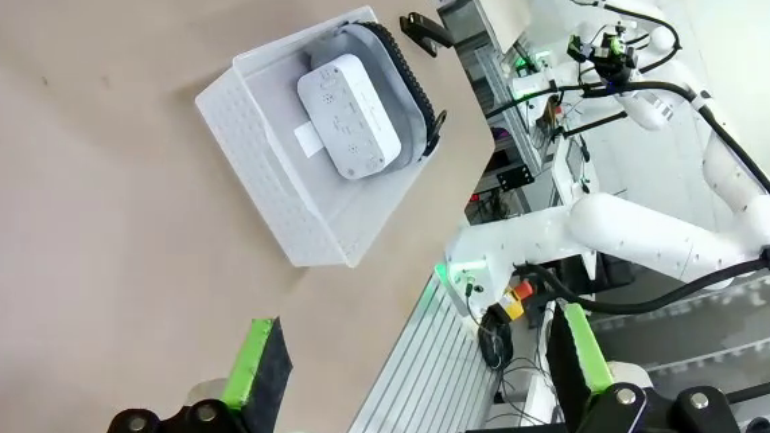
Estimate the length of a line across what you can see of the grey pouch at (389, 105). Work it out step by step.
Physical size ≈ 18.4 cm
Edge pixels: (337, 29), (423, 155)
Size in pixels = √((423 − 337)² + (155 − 29)²) = 153 px
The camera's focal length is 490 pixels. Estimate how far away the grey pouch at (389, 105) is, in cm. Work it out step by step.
Distance = focal length × physical size ÷ size in pixels = 490 × 18.4 ÷ 153 = 58.9 cm
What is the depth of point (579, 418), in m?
0.102
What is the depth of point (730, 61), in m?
2.777
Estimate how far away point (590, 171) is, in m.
2.984
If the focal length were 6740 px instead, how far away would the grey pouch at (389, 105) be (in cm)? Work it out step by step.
Distance = focal length × physical size ÷ size in pixels = 6740 × 18.4 ÷ 153 = 810.6 cm
